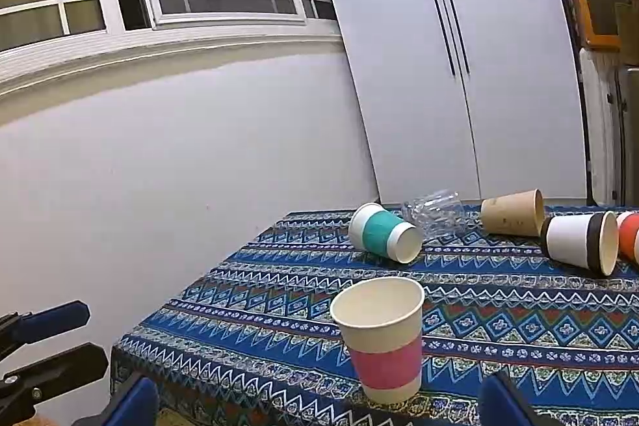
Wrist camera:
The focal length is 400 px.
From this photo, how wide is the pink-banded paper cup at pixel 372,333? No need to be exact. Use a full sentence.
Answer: A gripper closing on the pink-banded paper cup at pixel 372,333 needs an opening of about 0.06 metres.
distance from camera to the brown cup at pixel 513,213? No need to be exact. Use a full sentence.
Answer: The estimated depth of the brown cup at pixel 513,213 from the camera is 0.51 metres.
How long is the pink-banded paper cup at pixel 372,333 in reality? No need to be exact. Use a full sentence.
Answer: Measured end to end, the pink-banded paper cup at pixel 372,333 is approximately 0.11 metres.
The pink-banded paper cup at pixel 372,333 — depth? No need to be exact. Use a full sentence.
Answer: In camera coordinates, the pink-banded paper cup at pixel 372,333 has a depth of 0.29 metres.
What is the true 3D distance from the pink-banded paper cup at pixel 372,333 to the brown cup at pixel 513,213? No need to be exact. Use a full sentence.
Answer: From the pink-banded paper cup at pixel 372,333 to the brown cup at pixel 513,213 it is 0.34 metres.
